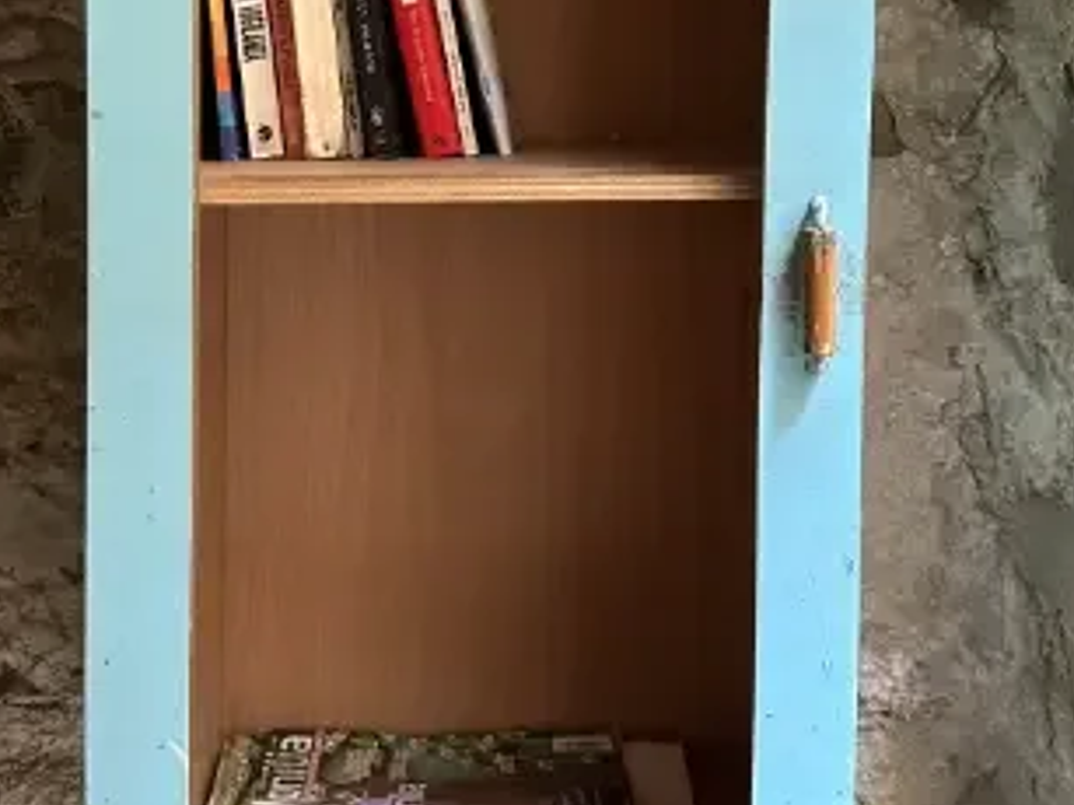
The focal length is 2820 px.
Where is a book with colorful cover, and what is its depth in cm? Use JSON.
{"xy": [418, 796], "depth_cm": 175.6}
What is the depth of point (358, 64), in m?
1.683
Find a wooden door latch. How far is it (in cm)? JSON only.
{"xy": [820, 285], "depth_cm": 156.3}
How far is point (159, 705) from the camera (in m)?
1.574
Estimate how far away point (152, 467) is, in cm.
156.5
